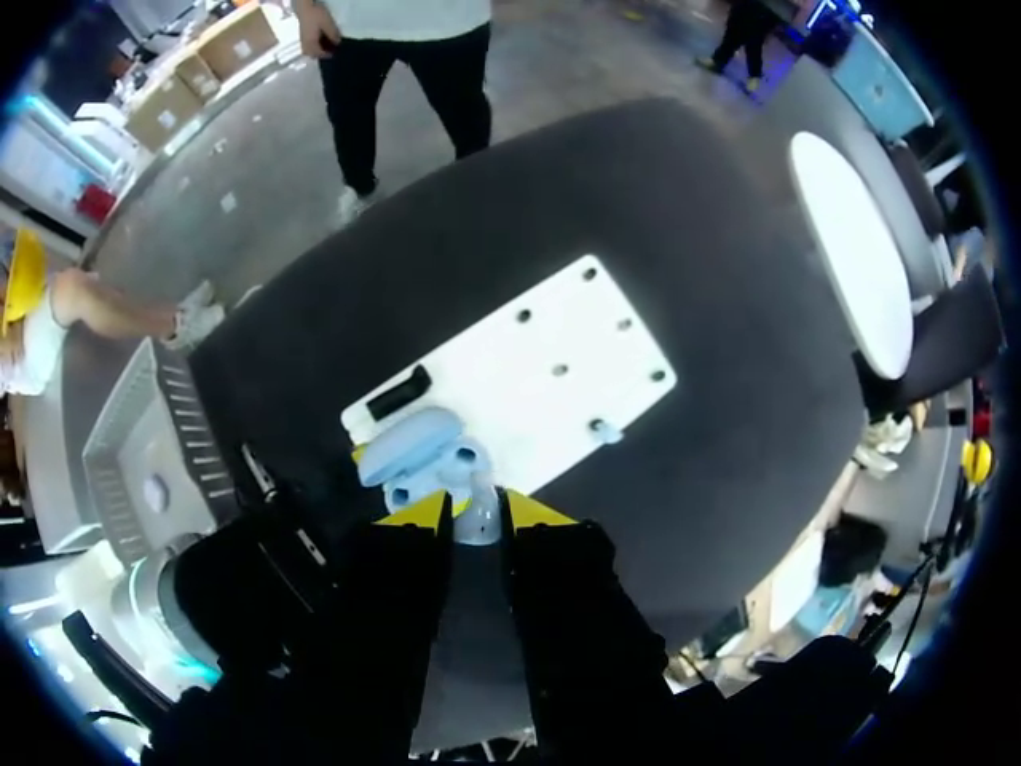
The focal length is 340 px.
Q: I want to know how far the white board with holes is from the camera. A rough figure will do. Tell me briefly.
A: The range from the camera to the white board with holes is 305 millimetres.
